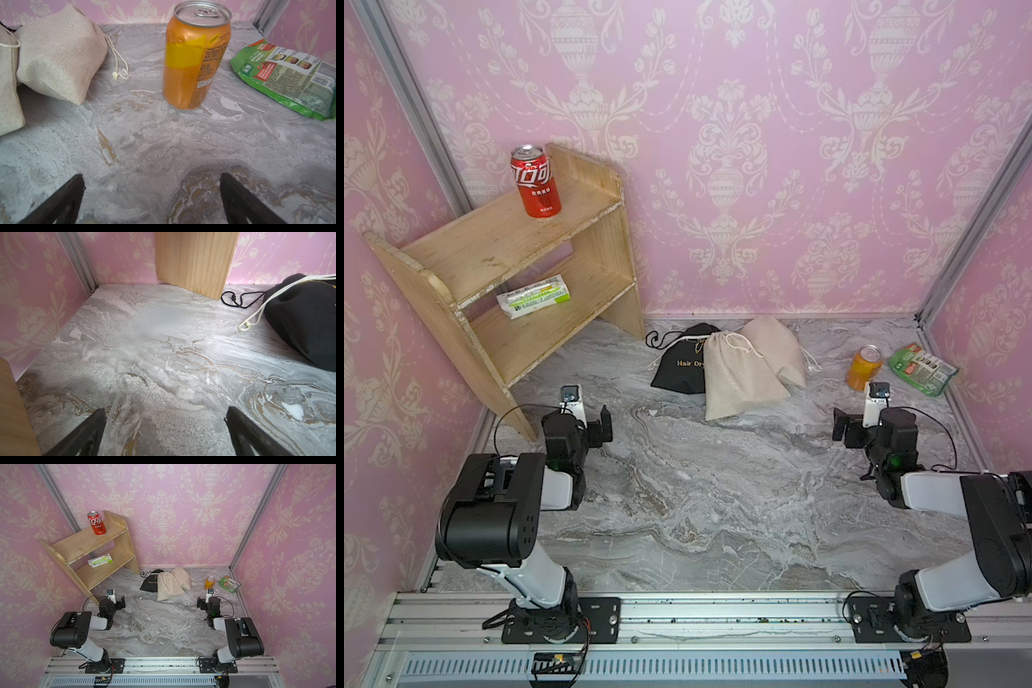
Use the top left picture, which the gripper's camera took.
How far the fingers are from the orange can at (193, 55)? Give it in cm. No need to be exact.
11 cm
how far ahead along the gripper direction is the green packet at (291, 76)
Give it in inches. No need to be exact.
6 in
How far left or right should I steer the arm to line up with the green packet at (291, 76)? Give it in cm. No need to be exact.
22 cm right
